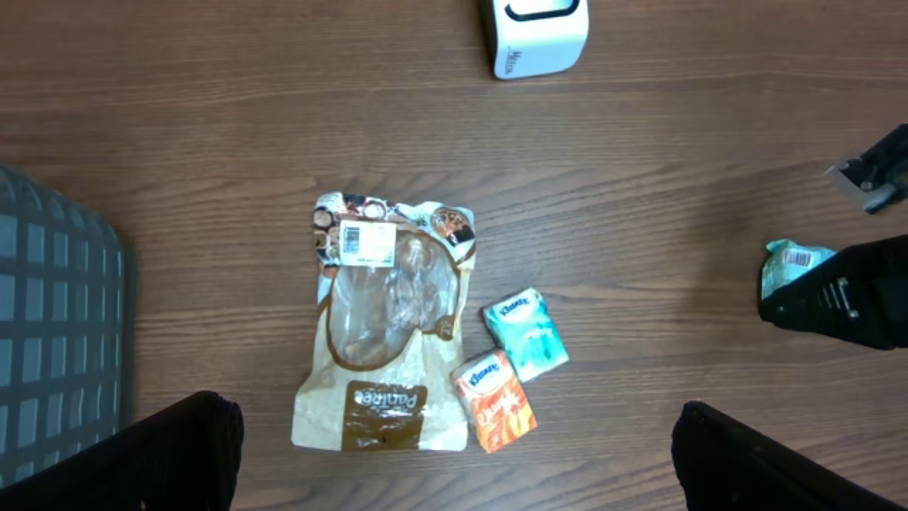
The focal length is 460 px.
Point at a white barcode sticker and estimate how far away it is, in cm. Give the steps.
Location: (366, 243)
Opposite edges: (339, 242), (395, 245)
Size in the image = sqrt((395 - 339)^2 + (245 - 242)^2) = 56 px
Real size: about 5.0 cm
Depth = focal length * real size / size in the image = 460 * 5.0 / 56 = 41.1 cm
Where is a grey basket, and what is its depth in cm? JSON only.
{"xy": [58, 341], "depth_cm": 29.9}
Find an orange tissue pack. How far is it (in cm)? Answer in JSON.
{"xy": [494, 402], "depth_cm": 39.9}
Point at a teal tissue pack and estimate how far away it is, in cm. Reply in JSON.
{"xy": [525, 334], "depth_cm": 41.3}
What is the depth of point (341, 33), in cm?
47.1
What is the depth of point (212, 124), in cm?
44.8
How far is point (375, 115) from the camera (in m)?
0.461
